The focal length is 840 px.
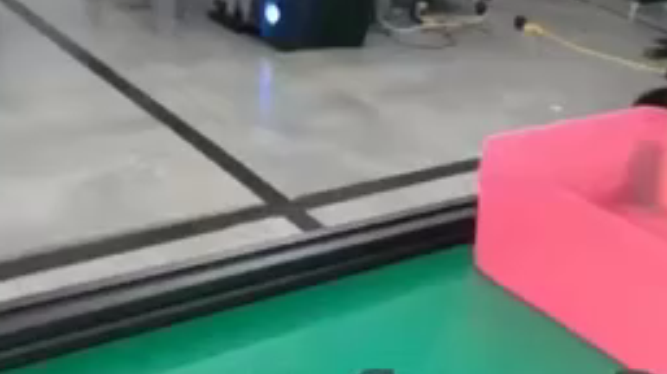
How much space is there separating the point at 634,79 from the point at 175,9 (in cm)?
213.7

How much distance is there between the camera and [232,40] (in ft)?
11.478

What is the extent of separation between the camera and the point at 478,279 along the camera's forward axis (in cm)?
42.6

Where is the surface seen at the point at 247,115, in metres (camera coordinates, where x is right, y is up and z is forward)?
(-0.271, 0.228, 2.832)

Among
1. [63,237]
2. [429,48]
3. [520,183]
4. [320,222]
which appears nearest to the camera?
[520,183]

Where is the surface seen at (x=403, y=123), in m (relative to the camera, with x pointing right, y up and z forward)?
(0.254, 0.221, 3.001)

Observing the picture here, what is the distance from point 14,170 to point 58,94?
0.538 meters

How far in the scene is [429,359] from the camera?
1.174 ft

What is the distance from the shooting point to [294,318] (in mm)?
373

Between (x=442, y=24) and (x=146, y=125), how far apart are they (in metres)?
1.977

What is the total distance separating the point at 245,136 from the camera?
2.675 m

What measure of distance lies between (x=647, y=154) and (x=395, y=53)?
3.248m

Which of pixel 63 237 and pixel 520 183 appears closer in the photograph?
pixel 520 183

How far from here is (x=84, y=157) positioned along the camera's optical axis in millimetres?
2397

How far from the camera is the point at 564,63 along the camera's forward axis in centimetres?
399.9

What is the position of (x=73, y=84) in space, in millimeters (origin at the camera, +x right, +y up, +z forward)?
(-822, 322, 2846)

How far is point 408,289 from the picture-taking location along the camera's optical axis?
409 millimetres

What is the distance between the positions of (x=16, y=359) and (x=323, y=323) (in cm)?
12.4

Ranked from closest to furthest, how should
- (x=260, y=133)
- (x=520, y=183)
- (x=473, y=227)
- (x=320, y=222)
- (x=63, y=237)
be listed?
1. (x=520, y=183)
2. (x=473, y=227)
3. (x=63, y=237)
4. (x=320, y=222)
5. (x=260, y=133)

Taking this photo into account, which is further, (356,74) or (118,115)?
(356,74)

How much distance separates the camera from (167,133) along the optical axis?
260.5 cm

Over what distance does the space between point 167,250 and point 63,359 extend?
5.634 ft

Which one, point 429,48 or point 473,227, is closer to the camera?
point 473,227
